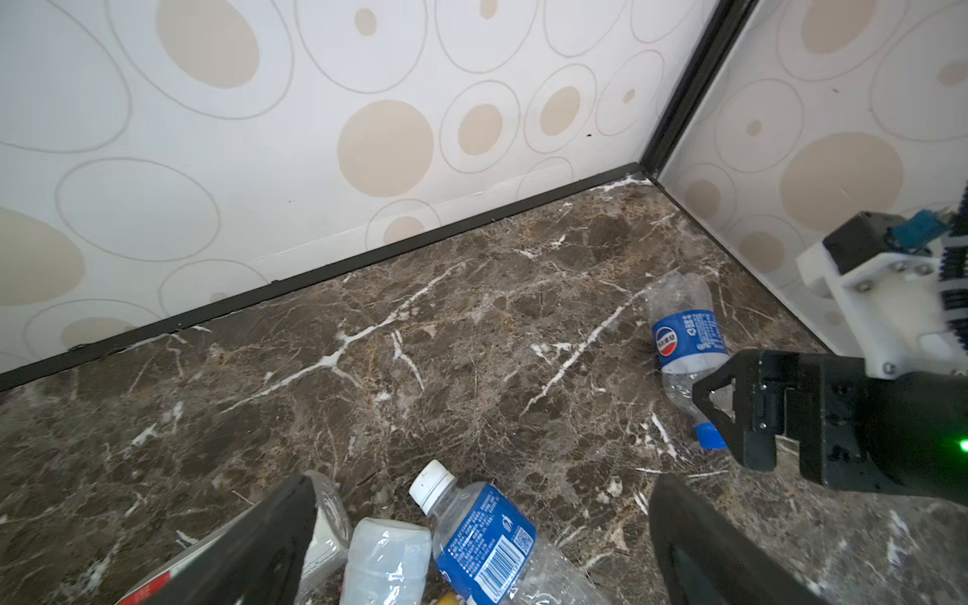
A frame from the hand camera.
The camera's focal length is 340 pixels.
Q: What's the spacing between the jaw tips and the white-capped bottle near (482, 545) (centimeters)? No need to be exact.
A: About 16 cm.
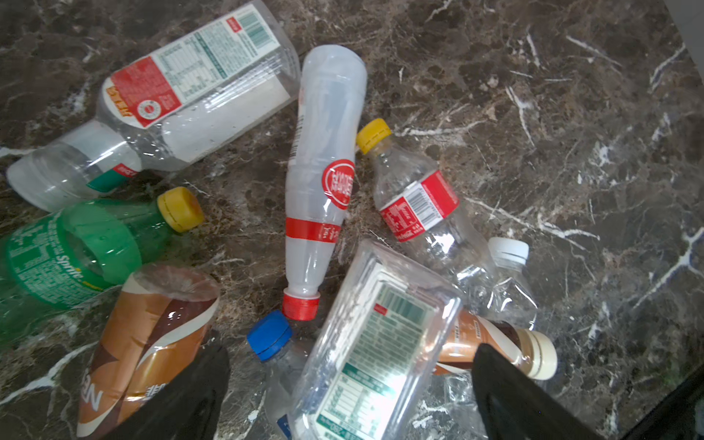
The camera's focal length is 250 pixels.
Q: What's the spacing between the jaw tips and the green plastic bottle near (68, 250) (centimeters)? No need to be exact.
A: About 18 cm.
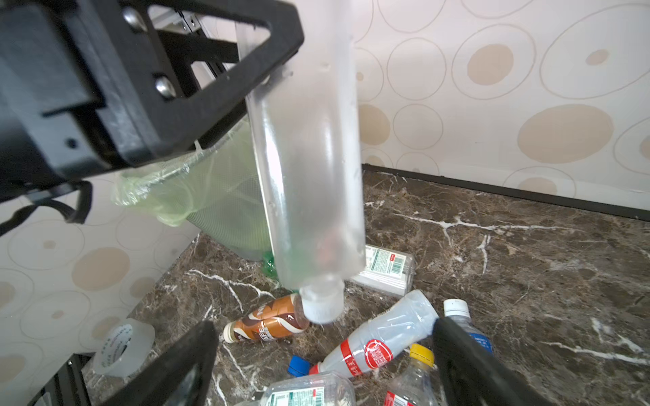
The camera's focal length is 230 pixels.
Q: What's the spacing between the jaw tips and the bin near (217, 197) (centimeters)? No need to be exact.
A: About 32 cm.
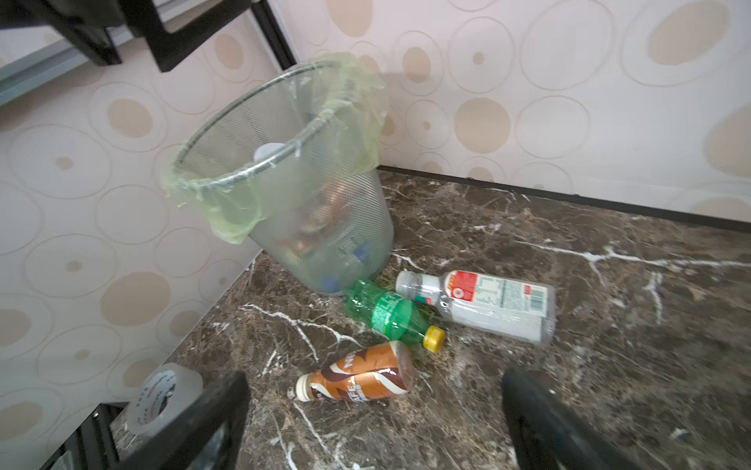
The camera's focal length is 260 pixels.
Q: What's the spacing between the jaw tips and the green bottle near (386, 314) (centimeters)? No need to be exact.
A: About 27 cm.
